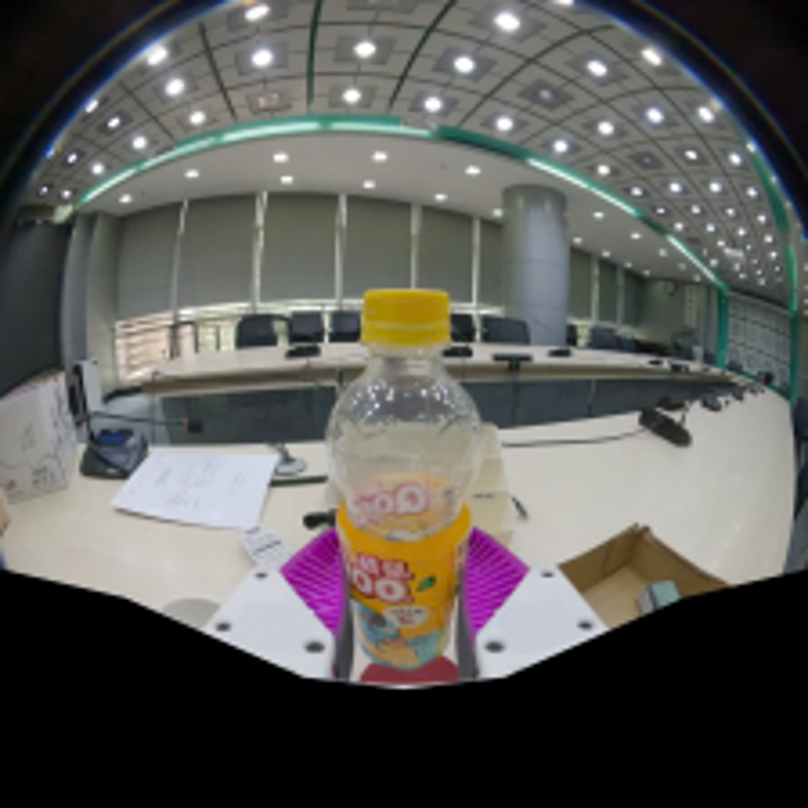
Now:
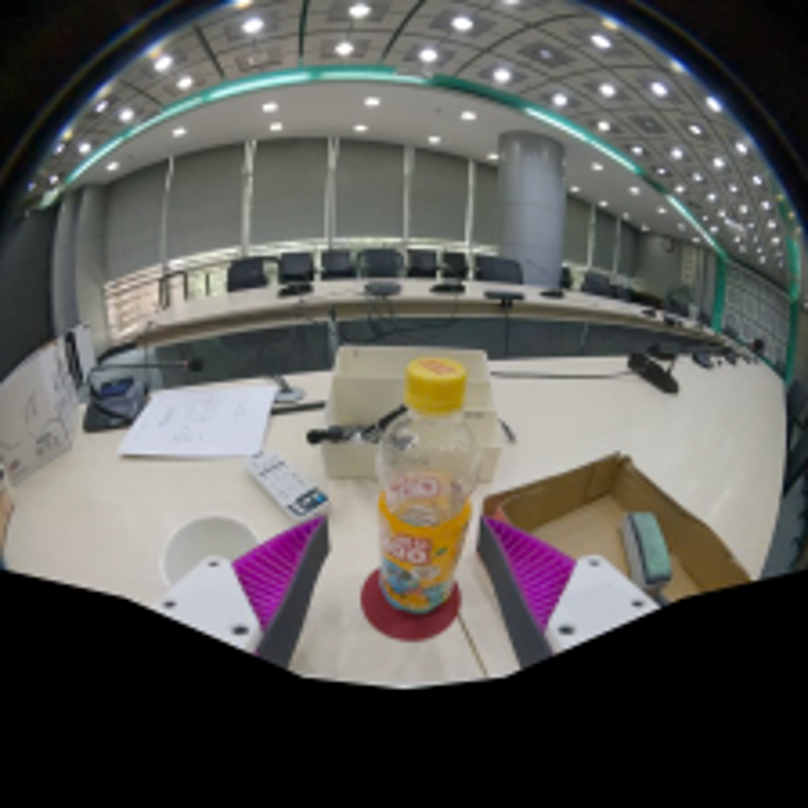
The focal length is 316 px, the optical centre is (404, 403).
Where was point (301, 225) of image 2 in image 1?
[311, 284]
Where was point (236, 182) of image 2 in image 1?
[247, 234]
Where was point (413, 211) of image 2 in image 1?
[420, 271]
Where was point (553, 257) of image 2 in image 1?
[559, 315]
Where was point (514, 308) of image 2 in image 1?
[521, 370]
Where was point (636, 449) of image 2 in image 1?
[652, 516]
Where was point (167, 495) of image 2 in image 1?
[160, 559]
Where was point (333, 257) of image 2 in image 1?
[342, 319]
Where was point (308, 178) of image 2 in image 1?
[318, 236]
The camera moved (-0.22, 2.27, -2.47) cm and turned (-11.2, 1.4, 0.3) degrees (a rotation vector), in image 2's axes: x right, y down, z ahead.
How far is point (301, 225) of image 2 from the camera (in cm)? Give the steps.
In image 1: (311, 284)
Lens distortion: too large to triangulate
Depth by eye ~ 419.2 cm
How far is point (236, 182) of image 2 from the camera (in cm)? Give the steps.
In image 1: (247, 234)
Lens distortion: too large to triangulate
Depth by eye ~ 334.6 cm
